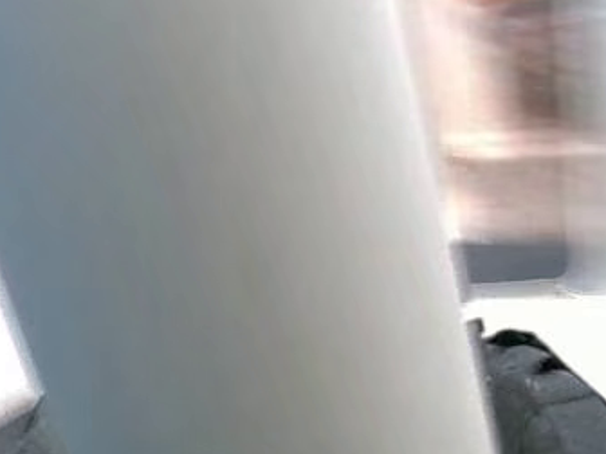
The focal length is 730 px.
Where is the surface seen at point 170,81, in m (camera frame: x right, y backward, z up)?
(-0.009, -0.049, 0.010)

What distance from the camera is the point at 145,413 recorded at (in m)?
0.053

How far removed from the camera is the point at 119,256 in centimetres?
5.2

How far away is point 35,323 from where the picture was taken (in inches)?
2.20

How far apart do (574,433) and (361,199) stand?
0.036m

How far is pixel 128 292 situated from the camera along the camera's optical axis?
52 millimetres

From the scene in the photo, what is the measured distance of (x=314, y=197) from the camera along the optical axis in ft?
0.171

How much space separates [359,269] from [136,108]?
2.0 centimetres

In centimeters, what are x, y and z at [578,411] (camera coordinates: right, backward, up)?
(2.7, -7.4, -1.9)

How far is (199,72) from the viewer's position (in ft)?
0.161

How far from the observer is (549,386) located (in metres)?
0.079

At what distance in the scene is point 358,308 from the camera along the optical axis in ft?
0.176

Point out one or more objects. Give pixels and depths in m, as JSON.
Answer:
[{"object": "leg", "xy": [219, 305], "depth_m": 0.052}]
